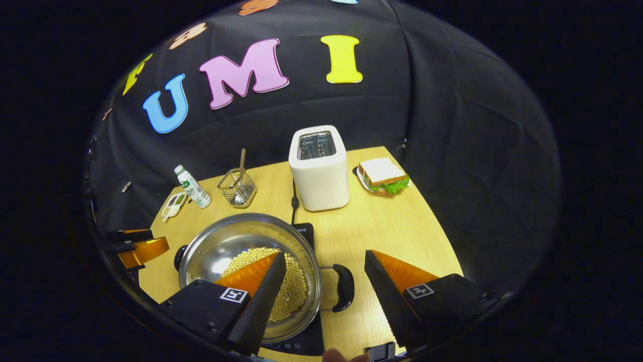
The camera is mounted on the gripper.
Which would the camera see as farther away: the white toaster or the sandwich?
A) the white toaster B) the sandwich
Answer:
B)
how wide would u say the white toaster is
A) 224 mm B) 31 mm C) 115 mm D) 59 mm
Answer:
C)
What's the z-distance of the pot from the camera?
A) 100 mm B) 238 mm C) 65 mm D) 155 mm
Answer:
B)
